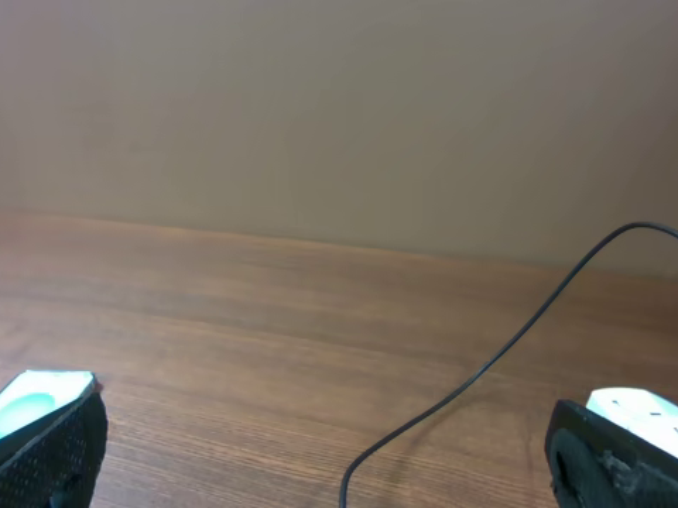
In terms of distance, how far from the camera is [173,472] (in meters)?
0.302

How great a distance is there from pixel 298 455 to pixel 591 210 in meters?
0.461

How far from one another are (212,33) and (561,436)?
0.610 m

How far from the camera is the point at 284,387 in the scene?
378 millimetres

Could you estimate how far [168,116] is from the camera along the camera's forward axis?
24.81 inches

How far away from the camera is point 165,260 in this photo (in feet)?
1.933

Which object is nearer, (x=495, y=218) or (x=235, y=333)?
(x=235, y=333)

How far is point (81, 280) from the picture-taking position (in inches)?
21.20

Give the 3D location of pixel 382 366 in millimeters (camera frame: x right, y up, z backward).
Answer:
(38, -99, -405)

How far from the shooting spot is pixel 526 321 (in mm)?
475

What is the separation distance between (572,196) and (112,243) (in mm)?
610

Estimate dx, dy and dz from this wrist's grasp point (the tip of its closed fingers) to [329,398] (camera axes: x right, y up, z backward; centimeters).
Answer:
(-0.5, -8.1, -27.2)

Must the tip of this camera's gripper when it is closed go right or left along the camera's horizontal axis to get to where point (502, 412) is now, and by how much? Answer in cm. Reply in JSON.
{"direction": "right", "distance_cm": 12.9}

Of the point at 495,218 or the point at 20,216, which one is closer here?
the point at 495,218

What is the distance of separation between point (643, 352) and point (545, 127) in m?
0.266

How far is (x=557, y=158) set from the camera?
54.9 centimetres

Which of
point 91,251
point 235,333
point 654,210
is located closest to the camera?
point 235,333

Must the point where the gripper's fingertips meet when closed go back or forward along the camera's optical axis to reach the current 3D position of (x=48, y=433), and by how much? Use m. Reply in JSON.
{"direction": "back", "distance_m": 0.020}

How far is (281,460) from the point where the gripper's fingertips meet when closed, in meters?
0.245

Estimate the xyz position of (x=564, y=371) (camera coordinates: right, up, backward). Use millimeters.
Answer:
(196, -103, -402)

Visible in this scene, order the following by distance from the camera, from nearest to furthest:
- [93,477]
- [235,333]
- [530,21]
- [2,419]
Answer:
[93,477] < [2,419] < [235,333] < [530,21]

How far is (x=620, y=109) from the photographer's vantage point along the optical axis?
514mm

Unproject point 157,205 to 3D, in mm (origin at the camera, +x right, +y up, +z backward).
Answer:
(-278, 74, -692)

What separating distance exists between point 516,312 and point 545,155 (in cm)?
19.9

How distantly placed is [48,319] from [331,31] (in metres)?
0.448

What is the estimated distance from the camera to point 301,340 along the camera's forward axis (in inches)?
17.22
